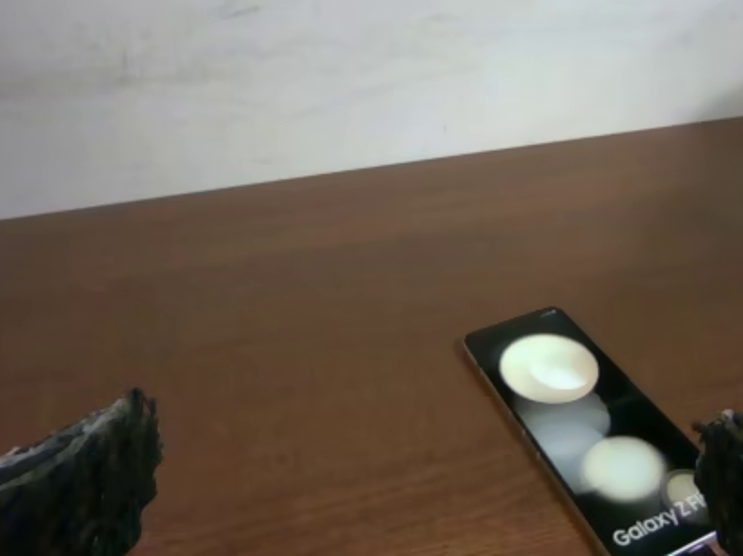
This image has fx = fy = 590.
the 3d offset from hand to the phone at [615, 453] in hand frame right 8.5 centimeters, down 15.1 centimeters, forward 13.9 centimeters
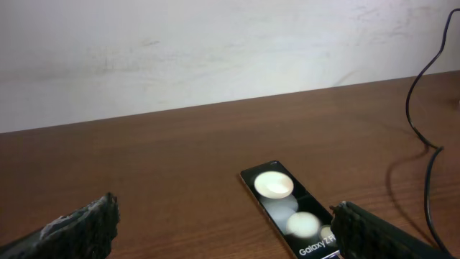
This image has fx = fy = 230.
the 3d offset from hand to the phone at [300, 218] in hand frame right 8.7 centimeters, down 15.1 centimeters, forward 13.9 centimeters
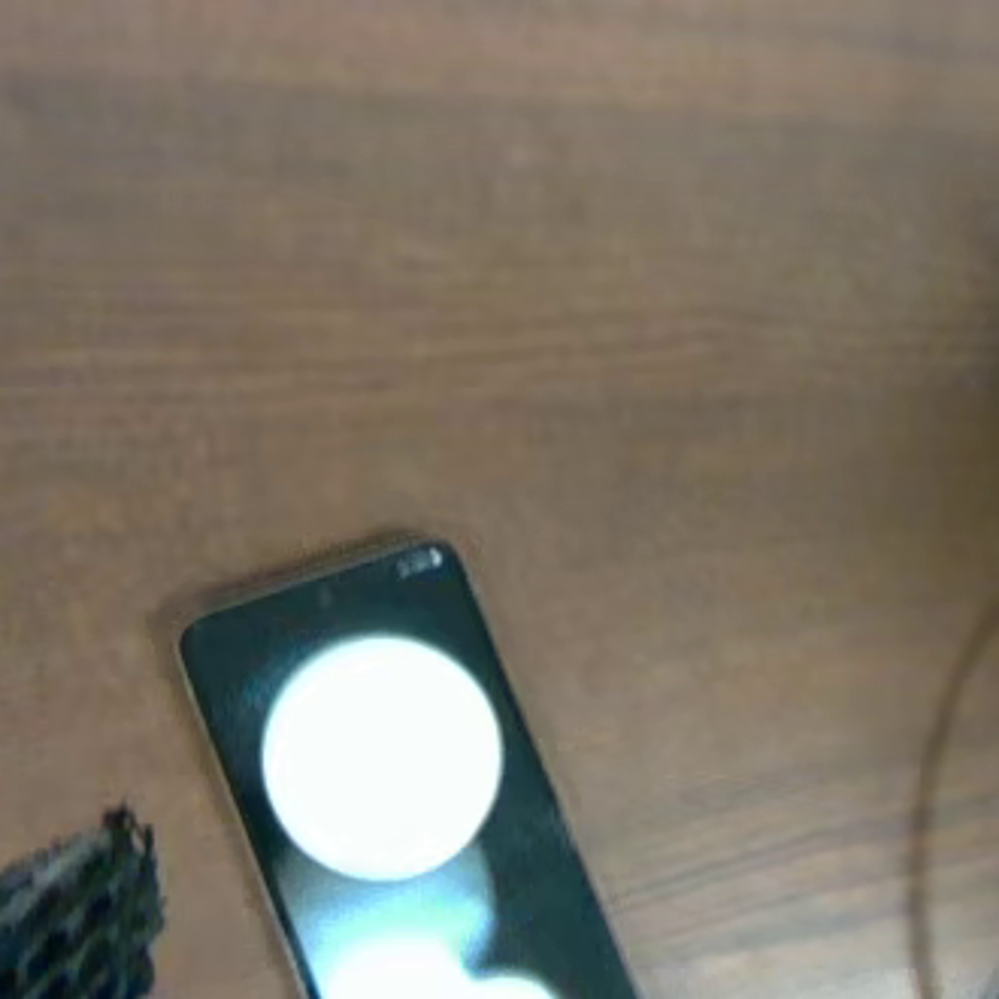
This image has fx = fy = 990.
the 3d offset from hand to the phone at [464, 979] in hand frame left 3.8 centimeters, down 11.8 centimeters, forward 9.0 centimeters
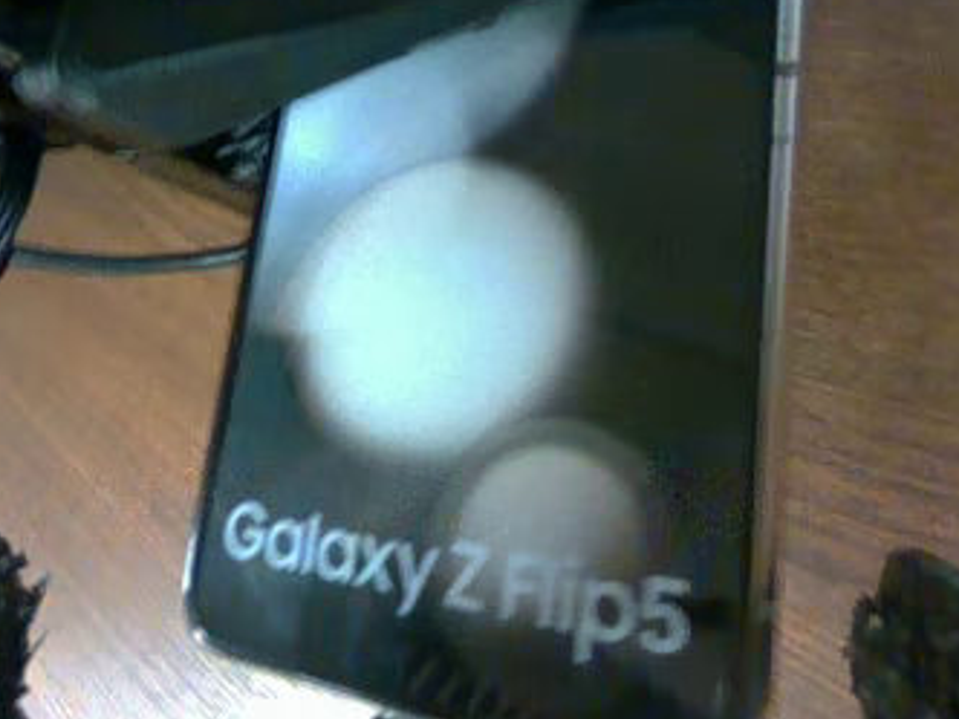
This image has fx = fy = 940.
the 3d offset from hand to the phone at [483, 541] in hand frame right 0.3 centimeters, up 0.1 centimeters, forward 0.6 centimeters
